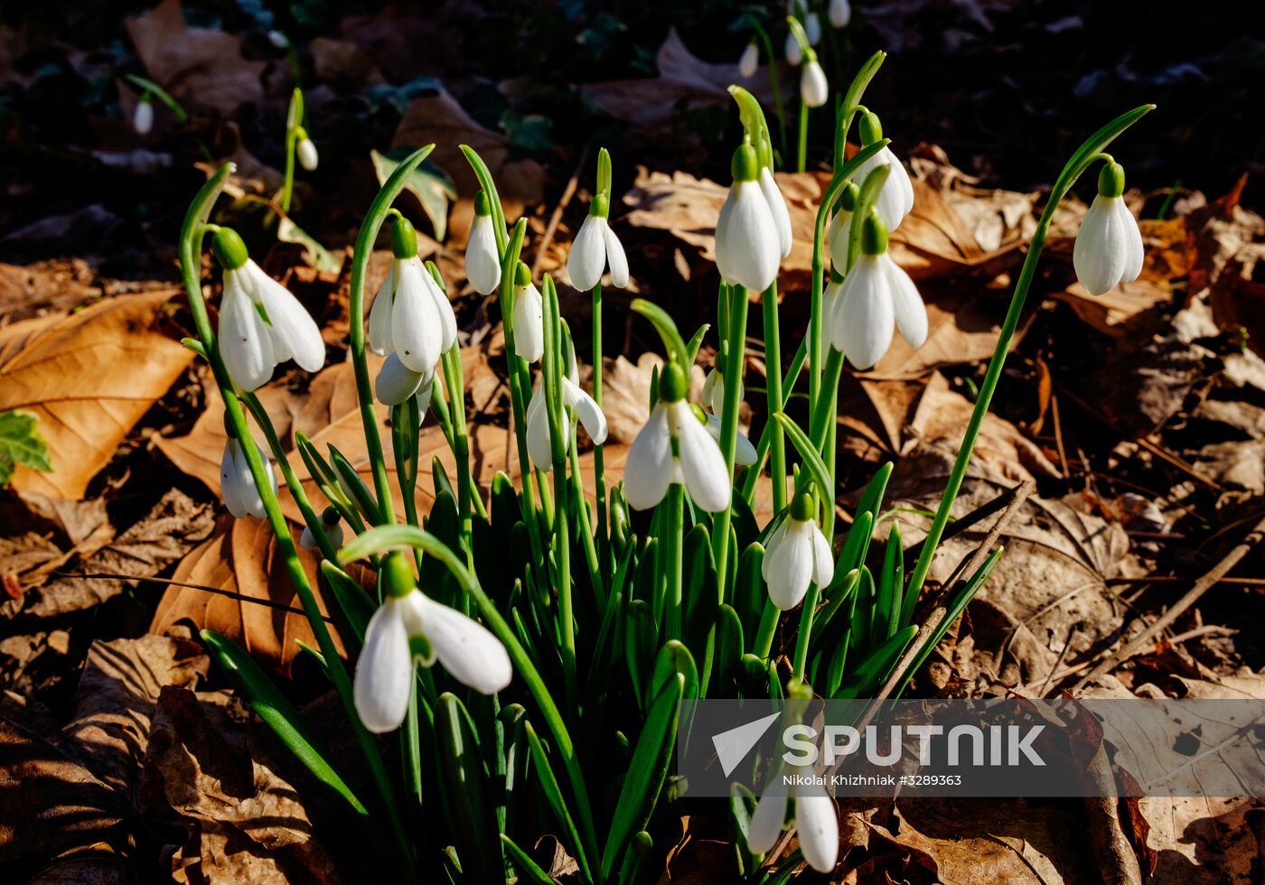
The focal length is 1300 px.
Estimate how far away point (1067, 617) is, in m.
0.344
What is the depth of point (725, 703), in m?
0.263
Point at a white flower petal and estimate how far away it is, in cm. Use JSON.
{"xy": [383, 670], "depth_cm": 18.3}
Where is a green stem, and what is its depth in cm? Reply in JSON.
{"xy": [1008, 332], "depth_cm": 23.6}
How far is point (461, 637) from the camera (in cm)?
18.2
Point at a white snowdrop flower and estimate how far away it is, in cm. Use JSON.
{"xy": [420, 645], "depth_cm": 18.9}
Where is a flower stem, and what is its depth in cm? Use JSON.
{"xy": [730, 420], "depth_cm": 22.5}
